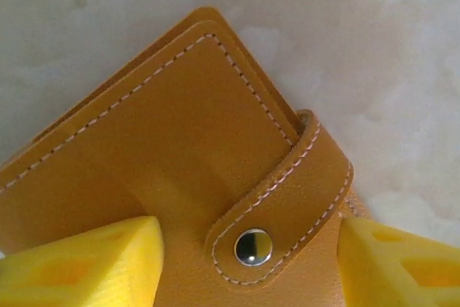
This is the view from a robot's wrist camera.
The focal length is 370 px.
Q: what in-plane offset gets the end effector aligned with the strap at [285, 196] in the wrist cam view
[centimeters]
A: right: 0.9 cm and up: 1.2 cm
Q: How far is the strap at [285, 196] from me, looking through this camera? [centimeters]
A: 8.9 cm
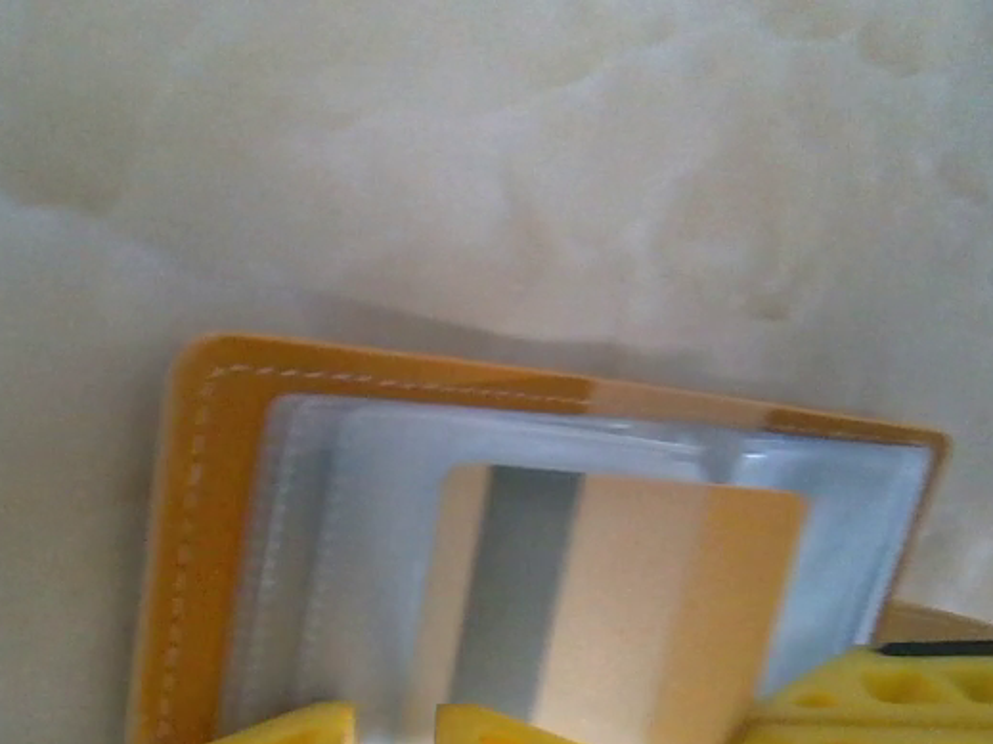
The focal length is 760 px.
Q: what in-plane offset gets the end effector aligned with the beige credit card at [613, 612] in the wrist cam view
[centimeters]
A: right: 3.3 cm and up: 0.2 cm
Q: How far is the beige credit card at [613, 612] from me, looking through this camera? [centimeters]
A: 11.4 cm
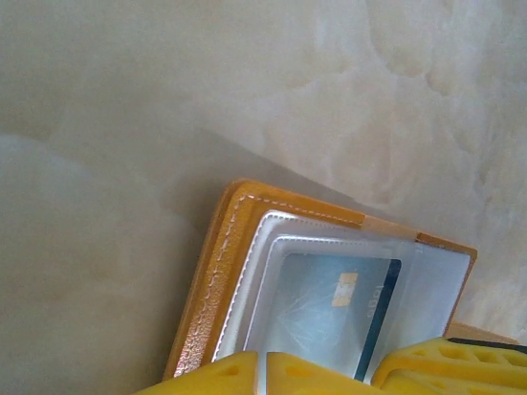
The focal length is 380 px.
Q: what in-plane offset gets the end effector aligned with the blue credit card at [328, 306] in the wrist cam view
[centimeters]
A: right: 2.0 cm and up: 0.2 cm
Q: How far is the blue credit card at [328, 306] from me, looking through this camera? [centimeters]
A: 11.4 cm
